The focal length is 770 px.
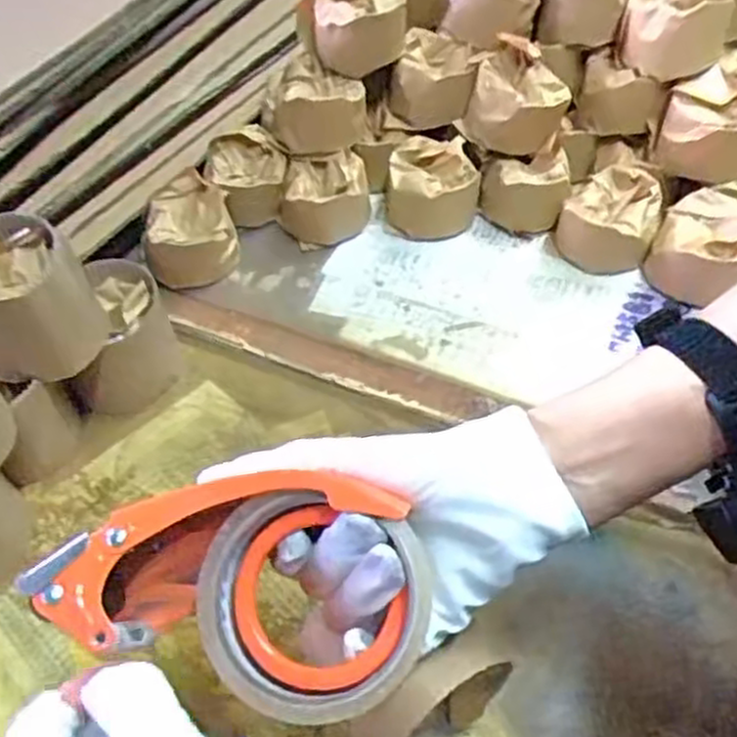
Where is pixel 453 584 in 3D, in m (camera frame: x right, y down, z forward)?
(0.037, 0.094, 0.334)

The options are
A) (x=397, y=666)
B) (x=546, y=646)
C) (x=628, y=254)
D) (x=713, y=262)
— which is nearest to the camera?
(x=397, y=666)

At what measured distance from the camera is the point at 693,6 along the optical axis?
1.931 ft

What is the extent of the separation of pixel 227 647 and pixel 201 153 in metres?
0.497

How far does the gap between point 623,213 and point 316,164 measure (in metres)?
0.258

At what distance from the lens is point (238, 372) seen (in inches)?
22.60

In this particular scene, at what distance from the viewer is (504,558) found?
1.074ft

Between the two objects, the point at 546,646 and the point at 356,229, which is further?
the point at 356,229

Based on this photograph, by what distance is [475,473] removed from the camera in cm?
33.1

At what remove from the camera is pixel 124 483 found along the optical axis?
51.4 cm

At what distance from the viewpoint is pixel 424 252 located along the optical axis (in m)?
0.648

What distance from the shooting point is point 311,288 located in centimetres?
62.6

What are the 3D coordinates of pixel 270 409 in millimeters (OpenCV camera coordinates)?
(-70, 29, 548)

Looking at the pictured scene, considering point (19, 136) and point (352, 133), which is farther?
point (352, 133)

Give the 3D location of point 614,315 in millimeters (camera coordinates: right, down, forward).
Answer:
(189, -41, 590)

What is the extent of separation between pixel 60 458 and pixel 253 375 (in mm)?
145

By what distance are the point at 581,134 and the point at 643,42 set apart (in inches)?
3.45

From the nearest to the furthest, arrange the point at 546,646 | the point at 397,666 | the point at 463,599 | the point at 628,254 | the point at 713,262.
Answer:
the point at 397,666 < the point at 463,599 < the point at 546,646 < the point at 713,262 < the point at 628,254

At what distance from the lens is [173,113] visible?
67.8 cm

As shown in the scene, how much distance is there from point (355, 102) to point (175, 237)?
189mm

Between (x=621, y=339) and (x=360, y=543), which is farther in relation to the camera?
(x=621, y=339)

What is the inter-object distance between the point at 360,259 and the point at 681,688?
39.2 centimetres

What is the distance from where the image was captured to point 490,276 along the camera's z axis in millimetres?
626
